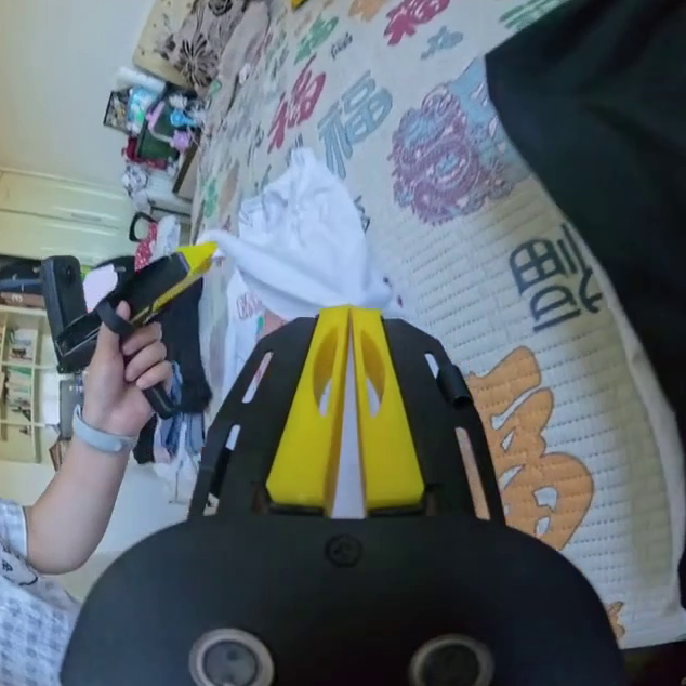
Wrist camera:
<question>How do the spot at pixel (x=576, y=488) and the spot at pixel (x=566, y=171) compare, which is closer to the camera?
A) the spot at pixel (x=576, y=488)
B) the spot at pixel (x=566, y=171)</question>
<answer>B</answer>
<question>How far back is the spot at pixel (x=153, y=203) relative to the spot at pixel (x=379, y=232), as seen by the camera?
A) 34.6 inches
B) 18.6 inches
C) 64.4 inches</question>
<answer>C</answer>
<question>In this picture, how far from the camera is the spot at pixel (x=173, y=136)?
A) 39.7 inches
B) 147.2 inches
C) 61.4 inches
D) 95.1 inches</question>
<answer>C</answer>
<question>Please determine whether the spot at pixel (x=464, y=153) is closer to the camera than the spot at pixel (x=96, y=224).
A) Yes
B) No</question>
<answer>A</answer>
